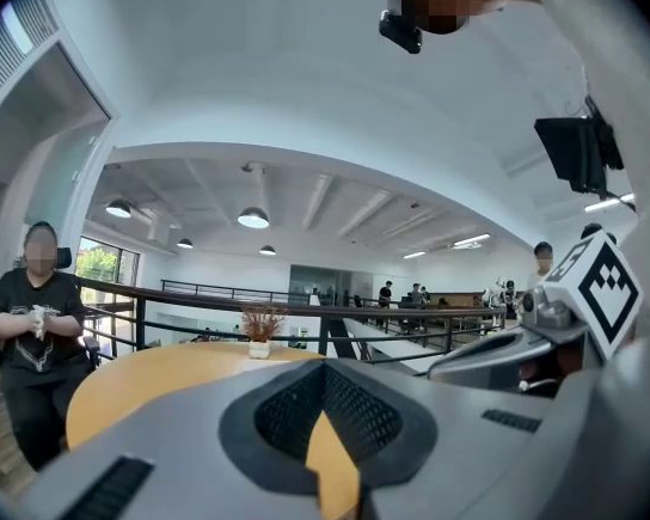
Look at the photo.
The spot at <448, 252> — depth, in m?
5.298 m.

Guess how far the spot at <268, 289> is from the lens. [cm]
520.4 cm.

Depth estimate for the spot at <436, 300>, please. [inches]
211.2 in.

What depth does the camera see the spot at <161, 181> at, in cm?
277.0 cm.

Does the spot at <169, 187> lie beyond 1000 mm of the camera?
Yes.

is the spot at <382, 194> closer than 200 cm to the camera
No.

